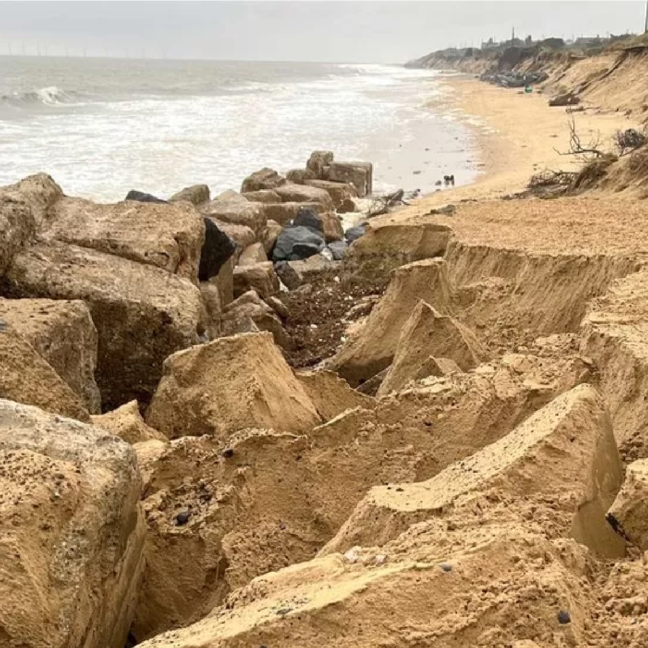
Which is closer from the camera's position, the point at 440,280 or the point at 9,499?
the point at 9,499

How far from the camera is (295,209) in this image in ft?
41.6

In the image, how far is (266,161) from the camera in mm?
21844

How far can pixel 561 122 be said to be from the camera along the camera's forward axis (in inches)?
1086

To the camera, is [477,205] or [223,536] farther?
[477,205]

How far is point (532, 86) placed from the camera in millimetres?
50375

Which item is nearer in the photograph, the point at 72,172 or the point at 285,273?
the point at 285,273

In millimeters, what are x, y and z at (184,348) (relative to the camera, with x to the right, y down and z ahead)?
(-870, 154, 5121)

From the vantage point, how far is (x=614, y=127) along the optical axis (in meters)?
22.8

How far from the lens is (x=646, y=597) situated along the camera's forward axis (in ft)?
6.41

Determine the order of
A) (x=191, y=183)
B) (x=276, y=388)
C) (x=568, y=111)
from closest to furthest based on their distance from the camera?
(x=276, y=388)
(x=191, y=183)
(x=568, y=111)

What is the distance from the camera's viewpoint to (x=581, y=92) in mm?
38312

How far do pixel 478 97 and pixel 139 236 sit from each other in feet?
142

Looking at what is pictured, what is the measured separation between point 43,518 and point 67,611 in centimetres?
27

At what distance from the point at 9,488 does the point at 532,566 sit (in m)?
1.45

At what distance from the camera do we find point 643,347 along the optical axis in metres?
3.43

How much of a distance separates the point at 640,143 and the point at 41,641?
10.6 meters

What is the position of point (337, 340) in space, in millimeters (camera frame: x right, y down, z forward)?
(121, 144, 7242)

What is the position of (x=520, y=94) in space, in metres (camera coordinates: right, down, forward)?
(11.22, -13.14, 46.84)

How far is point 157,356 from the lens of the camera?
516 centimetres

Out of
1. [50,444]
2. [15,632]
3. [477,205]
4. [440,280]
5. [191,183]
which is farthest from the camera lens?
[191,183]

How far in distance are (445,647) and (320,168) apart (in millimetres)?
15709

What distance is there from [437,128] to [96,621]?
2939 cm
